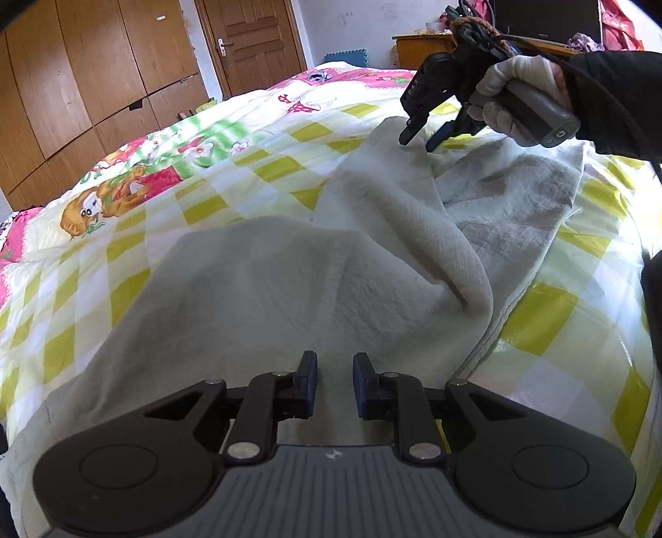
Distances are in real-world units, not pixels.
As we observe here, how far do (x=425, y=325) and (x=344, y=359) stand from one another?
49 mm

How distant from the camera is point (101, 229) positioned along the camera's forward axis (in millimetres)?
406

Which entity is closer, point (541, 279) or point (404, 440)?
point (404, 440)

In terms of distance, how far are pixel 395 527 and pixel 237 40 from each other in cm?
312.6

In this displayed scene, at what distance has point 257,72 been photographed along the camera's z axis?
231.1 centimetres

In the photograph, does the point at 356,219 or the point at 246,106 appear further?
the point at 246,106

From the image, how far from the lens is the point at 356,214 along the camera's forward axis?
0.789 ft

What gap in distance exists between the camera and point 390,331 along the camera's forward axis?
6.62 inches

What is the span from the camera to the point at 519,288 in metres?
0.17

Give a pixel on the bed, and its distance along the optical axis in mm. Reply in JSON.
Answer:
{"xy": [207, 182], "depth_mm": 423}

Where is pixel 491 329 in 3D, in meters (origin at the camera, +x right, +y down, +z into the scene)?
(0.087, 0.023, 0.155)

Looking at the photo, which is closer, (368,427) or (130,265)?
(368,427)

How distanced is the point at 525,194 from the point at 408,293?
18.9cm

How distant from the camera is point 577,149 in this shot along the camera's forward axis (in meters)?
0.30

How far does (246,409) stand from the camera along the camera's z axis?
77 millimetres

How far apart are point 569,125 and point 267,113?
0.66 m

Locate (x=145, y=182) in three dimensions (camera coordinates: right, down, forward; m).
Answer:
(-0.374, -0.210, 0.504)

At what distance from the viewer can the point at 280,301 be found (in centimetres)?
19.1
